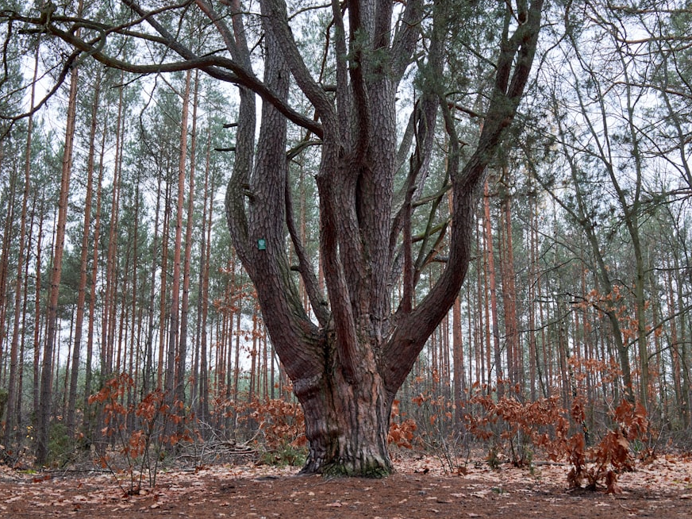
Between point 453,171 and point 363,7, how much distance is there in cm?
225

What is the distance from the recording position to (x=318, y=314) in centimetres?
537

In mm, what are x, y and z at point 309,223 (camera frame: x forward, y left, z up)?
(18753, 1259, 1266)

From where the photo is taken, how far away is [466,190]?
434 centimetres

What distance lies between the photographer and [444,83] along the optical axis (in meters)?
4.33

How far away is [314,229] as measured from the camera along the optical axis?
18.7m

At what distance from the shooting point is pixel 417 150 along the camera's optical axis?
5759mm

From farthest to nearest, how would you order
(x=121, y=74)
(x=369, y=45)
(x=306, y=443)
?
(x=121, y=74), (x=306, y=443), (x=369, y=45)

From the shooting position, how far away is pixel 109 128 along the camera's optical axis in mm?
14072

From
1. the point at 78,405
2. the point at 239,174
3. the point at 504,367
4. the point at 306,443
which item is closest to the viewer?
the point at 239,174

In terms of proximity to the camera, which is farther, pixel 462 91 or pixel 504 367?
pixel 504 367

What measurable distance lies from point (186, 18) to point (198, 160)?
10526mm

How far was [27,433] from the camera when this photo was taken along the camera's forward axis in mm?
14061

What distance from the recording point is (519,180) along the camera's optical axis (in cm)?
600

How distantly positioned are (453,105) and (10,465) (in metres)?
10.1

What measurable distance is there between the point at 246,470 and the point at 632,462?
4.39 m

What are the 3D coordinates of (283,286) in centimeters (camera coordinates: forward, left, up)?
(512, 59, -26)

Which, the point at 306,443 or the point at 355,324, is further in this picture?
the point at 306,443

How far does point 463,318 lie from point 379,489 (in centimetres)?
2085

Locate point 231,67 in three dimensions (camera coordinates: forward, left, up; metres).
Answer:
(4.22, 0.90, 1.51)

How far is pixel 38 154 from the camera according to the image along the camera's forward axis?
14.9 m

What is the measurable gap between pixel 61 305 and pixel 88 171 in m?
8.86
